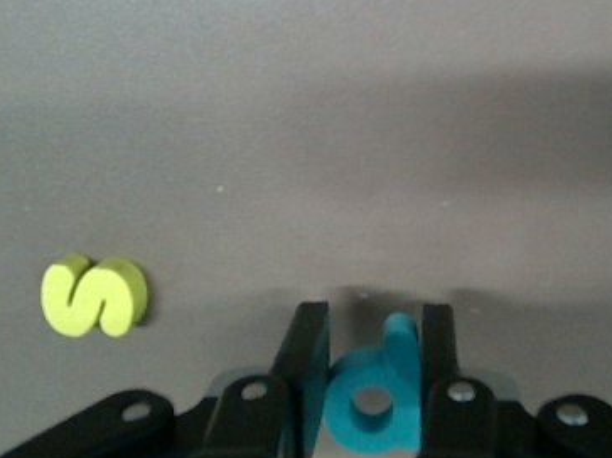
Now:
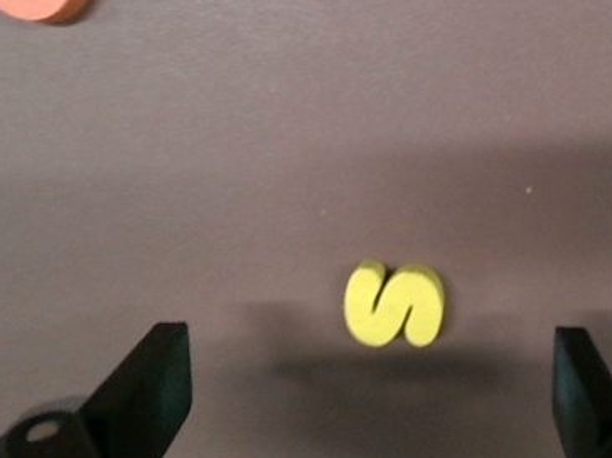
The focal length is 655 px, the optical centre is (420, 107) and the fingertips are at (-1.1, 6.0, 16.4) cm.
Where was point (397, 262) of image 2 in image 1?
[99, 255]
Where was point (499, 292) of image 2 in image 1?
[199, 282]
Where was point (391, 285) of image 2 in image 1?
[85, 280]
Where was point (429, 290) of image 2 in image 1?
[121, 284]
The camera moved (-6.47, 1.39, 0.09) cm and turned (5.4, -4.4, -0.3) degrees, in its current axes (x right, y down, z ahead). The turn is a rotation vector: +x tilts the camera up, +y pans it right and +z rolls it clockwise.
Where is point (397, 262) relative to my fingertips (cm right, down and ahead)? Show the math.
Match in image 1: (99, 255)
Lens distortion: small
Without the rotation = (99, 255) rotated by (-5.4, 4.4, 0.3) degrees = (151, 314)
Shift in x = 151 - 397 = -246 px
Pixels from centre = 151 - 420 = -269 px
Depth = (focal length × move right - pixels from centre × move ahead) / shift = (655 × (-6.47) - (-269) × 0.09) / (-246) = (-4237.85 - (-24.21)) / (-246) = -4213.64 / (-246) = 17.1 cm
Right of the camera = (x - centre x) × depth / focal length = (397 - 420) × 17.1 / 655 = -0.6 cm
Down from the camera = (y - centre y) × depth / focal length = (262 - 107) × 17.1 / 655 = 4.0 cm
From the fingertips = (right, down, depth) - fingertips = (-0.6, 4.0, 17.1) - (-1.1, 6.0, 16.4) = (0.5, -2.0, 0.7) cm
Would closing now pinch that exact spot? maybe
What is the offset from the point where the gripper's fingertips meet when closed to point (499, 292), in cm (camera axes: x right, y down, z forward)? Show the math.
Match in image 1: (199, 282)
Lens distortion: small
Without the rotation = (199, 282) rotated by (-5.4, 4.4, 0.3) degrees = (247, 344)
Shift in x = 247 - 499 = -252 px
Pixels from centre = 247 - 420 = -173 px
Depth = (focal length × move right - pixels from centre × move ahead) / shift = (655 × (-6.47) - (-173) × 0.09) / (-252) = (-4237.85 - (-15.57)) / (-252) = -4222.28 / (-252) = 16.8 cm
Right of the camera = (x - centre x) × depth / focal length = (499 - 420) × 16.8 / 655 = 2.0 cm
Down from the camera = (y - centre y) × depth / focal length = (292 - 107) × 16.8 / 655 = 4.7 cm
From the fingertips = (right, down, depth) - fingertips = (2.0, 4.7, 16.8) - (-1.1, 6.0, 16.4) = (3.1, -1.3, 0.4) cm
Would closing now pinch that exact spot? maybe
